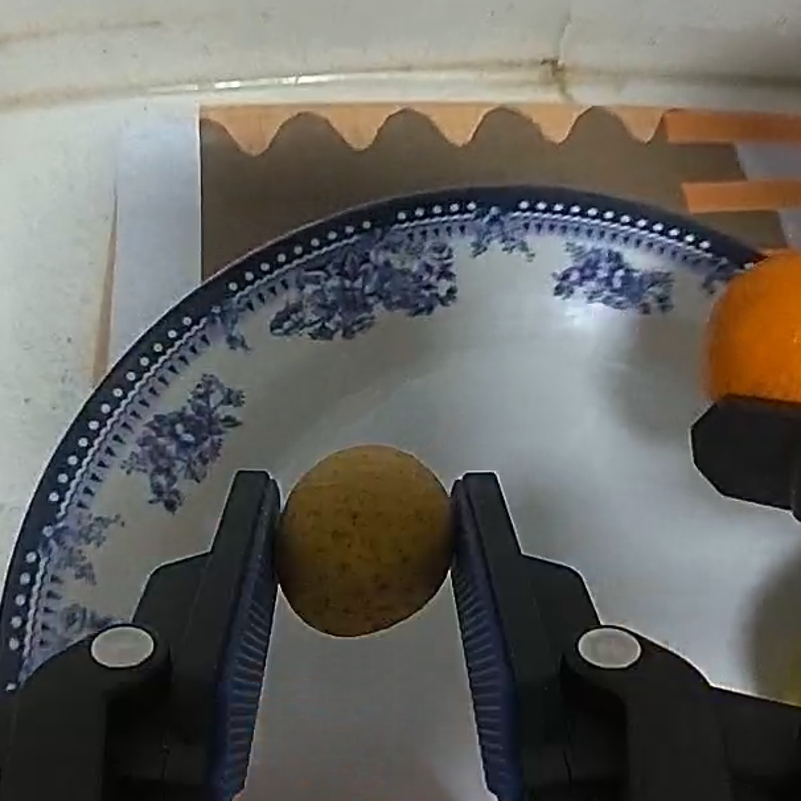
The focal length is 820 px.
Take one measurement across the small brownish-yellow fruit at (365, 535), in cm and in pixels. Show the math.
Physical size: about 2.7 cm
Edge pixels: (365, 444), (365, 635)
Size in the image = 635 - 444 = 191 px
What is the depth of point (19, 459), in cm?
16.7
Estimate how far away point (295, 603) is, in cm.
10.6
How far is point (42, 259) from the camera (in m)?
0.197
